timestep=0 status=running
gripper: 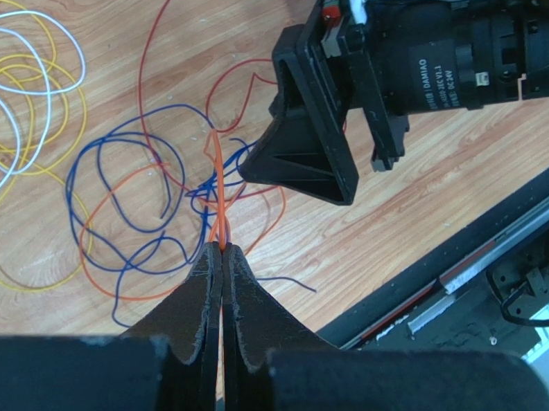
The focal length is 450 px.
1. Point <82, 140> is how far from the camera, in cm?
35.2
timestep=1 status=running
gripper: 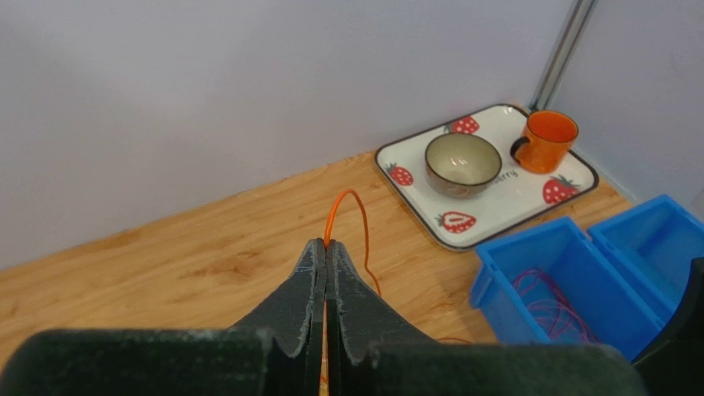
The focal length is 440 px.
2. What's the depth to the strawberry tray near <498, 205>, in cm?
77.8
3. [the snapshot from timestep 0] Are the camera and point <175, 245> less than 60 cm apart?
yes
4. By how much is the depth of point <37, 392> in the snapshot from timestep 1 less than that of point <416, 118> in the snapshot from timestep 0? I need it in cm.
43.3
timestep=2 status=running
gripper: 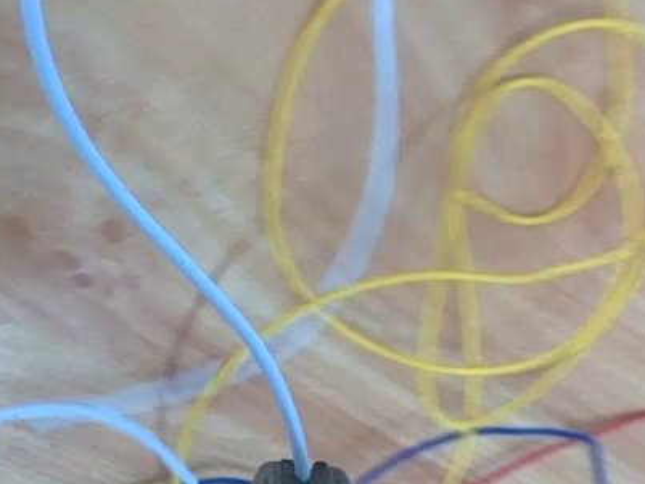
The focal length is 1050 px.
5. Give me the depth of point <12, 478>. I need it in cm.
20.7
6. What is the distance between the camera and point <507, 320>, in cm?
27.2
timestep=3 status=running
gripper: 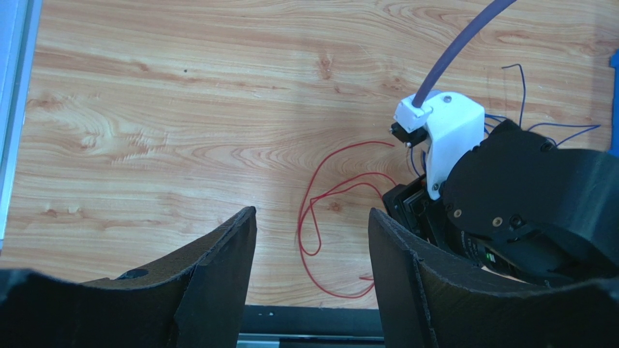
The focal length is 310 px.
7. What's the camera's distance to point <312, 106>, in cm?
37.7
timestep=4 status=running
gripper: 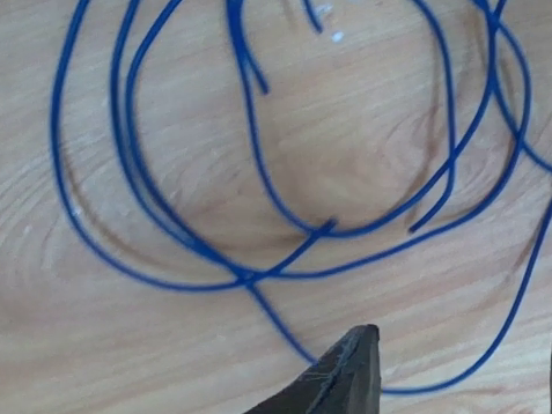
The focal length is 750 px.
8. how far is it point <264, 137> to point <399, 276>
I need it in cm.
5.4
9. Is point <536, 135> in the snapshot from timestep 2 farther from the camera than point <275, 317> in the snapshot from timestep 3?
no
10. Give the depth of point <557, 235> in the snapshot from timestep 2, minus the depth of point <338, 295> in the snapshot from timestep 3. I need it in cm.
-8.3
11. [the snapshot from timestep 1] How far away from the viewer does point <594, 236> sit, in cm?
61.3
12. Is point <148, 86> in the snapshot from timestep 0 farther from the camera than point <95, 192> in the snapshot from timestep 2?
yes
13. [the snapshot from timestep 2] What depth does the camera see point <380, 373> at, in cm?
25.3
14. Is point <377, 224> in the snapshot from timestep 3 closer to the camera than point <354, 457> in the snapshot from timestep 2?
yes
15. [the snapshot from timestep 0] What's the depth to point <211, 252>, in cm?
13.5
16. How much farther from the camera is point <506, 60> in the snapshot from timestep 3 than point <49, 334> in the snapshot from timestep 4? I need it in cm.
20.0
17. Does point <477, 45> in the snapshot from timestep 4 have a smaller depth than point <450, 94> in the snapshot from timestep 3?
yes
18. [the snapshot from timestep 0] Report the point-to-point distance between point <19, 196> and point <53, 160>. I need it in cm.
3.8
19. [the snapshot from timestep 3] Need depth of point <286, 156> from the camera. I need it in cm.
36.8
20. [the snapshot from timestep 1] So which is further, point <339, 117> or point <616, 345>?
point <339, 117>
